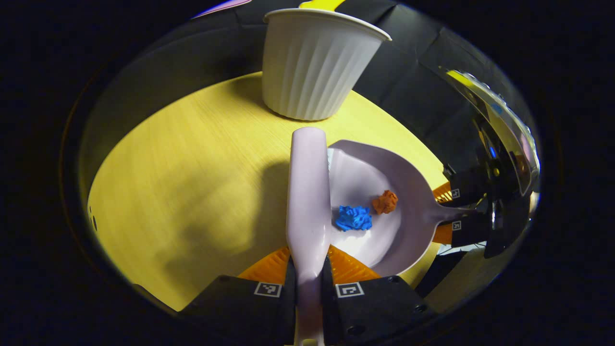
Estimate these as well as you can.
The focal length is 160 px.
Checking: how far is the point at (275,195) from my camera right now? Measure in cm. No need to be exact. 23 centimeters
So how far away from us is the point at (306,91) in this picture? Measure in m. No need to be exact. 0.22 meters
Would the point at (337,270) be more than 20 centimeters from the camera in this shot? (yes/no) no
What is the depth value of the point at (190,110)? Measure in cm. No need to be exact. 26 centimeters
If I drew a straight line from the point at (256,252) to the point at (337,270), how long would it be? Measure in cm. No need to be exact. 14 centimeters
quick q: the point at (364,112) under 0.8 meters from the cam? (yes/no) yes
